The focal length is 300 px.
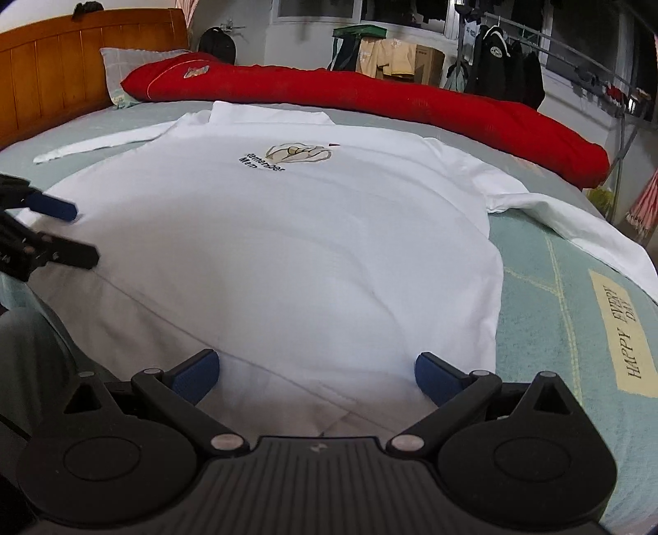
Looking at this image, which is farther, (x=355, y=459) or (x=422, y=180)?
(x=422, y=180)

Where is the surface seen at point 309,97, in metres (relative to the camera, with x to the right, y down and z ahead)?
(-0.024, -0.510, 0.733)

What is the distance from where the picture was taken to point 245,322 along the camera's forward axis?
0.508ft

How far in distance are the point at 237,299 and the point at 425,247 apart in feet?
0.46

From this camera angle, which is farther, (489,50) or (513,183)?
(489,50)

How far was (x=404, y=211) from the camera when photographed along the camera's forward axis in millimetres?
256

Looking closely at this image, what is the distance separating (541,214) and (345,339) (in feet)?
0.97

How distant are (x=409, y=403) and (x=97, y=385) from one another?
12.4 cm

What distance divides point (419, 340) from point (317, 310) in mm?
57

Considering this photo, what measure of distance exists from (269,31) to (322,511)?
2.92 meters

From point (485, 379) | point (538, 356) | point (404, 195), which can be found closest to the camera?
point (485, 379)

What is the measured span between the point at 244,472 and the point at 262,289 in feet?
0.43

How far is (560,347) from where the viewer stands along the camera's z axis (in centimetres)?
15.5

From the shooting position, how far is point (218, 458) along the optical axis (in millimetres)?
53

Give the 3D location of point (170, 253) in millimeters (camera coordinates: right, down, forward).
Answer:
(-100, -20, 191)

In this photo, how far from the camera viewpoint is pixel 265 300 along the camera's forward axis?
16.8 centimetres

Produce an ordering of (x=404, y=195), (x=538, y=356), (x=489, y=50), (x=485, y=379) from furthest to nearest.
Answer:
(x=489, y=50) → (x=404, y=195) → (x=538, y=356) → (x=485, y=379)

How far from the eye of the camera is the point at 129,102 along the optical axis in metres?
0.92

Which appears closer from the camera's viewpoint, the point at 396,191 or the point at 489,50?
the point at 396,191

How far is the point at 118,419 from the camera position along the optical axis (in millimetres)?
56

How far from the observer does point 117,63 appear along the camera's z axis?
0.87 metres

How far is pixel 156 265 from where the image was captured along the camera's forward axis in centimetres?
18.1

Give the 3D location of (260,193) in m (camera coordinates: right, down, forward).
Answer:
(-0.051, -0.079, 0.261)
